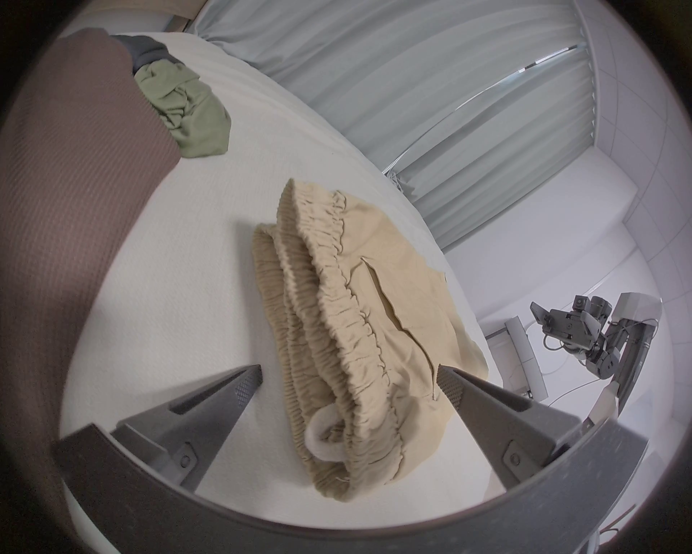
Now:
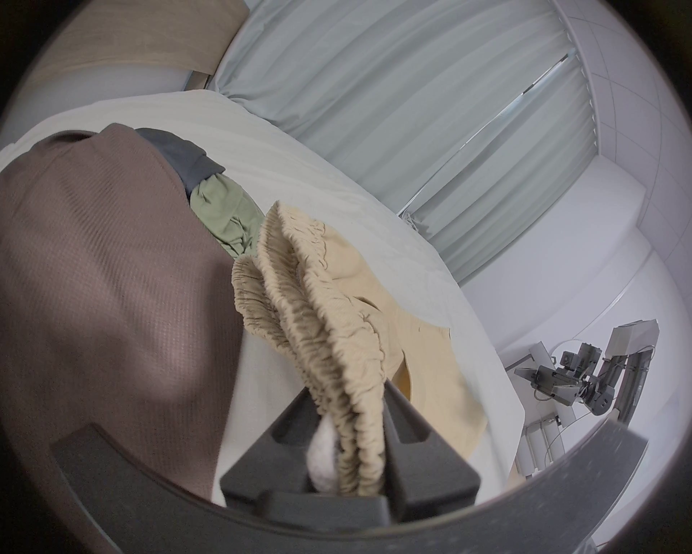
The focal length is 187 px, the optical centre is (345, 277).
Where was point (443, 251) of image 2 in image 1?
[427, 216]
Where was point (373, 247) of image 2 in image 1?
[355, 182]
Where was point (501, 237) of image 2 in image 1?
[487, 208]
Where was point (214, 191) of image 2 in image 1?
[165, 68]
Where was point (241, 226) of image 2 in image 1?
[186, 97]
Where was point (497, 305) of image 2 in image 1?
[477, 276]
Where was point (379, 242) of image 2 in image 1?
[362, 181]
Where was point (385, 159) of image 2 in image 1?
[374, 111]
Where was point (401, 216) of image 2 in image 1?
[387, 175]
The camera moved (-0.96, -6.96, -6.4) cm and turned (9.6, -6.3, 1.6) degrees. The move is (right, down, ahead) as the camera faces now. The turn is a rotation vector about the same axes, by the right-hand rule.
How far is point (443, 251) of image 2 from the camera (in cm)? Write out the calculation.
Match in image 1: (427, 216)
Lens distortion: too large to triangulate
Depth by eye ≈ 167.8 cm
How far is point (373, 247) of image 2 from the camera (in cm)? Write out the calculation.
Match in image 1: (355, 182)
Lens distortion: too large to triangulate
Depth by eye ≈ 48.6 cm
